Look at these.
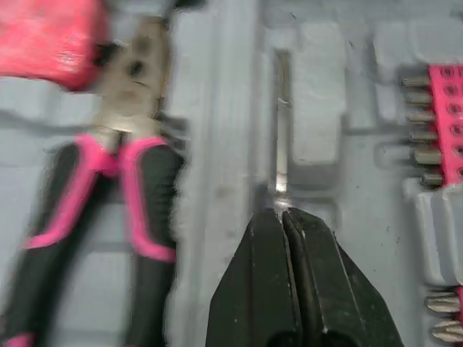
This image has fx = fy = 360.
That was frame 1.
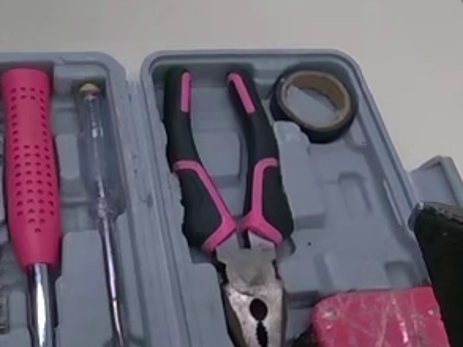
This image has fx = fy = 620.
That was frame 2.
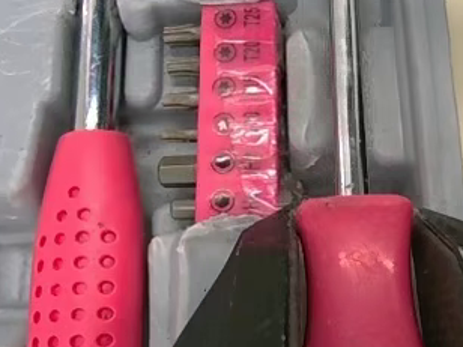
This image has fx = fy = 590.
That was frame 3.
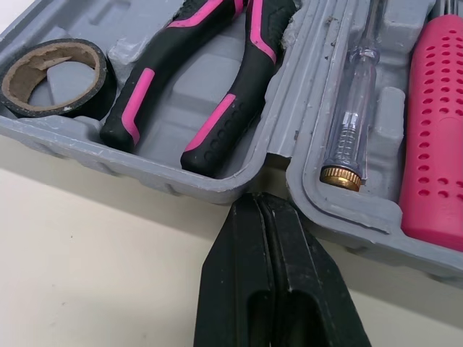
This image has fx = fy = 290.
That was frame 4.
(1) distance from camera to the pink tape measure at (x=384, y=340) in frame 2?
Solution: 25.5 centimeters.
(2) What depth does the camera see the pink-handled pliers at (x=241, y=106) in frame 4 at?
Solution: 9.7 centimeters.
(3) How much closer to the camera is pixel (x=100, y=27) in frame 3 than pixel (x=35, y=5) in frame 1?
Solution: 3.0 centimeters.
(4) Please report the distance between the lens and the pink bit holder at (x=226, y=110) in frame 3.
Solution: 11.7 centimeters.
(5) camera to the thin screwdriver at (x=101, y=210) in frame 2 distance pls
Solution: 26.4 centimeters.
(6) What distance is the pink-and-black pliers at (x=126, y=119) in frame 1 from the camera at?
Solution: 13.3 centimeters.
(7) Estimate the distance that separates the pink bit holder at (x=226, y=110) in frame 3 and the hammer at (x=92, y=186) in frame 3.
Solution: 2.9 centimeters.
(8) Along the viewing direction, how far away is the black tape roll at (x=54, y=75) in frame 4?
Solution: 11.8 centimeters.
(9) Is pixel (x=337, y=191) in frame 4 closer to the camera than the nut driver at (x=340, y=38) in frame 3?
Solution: Yes.
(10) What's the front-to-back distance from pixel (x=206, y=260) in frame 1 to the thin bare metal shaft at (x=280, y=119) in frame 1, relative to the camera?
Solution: 2.2 centimeters.
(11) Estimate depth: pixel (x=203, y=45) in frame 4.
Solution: 12.8 centimeters.
